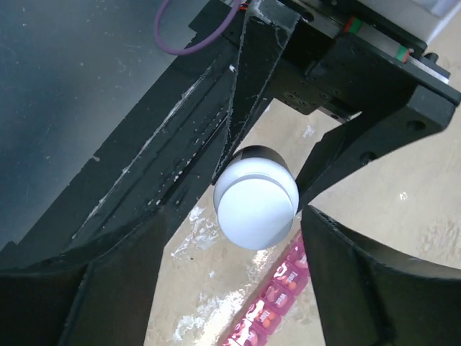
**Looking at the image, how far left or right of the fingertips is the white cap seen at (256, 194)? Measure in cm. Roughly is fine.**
1 centimeter right

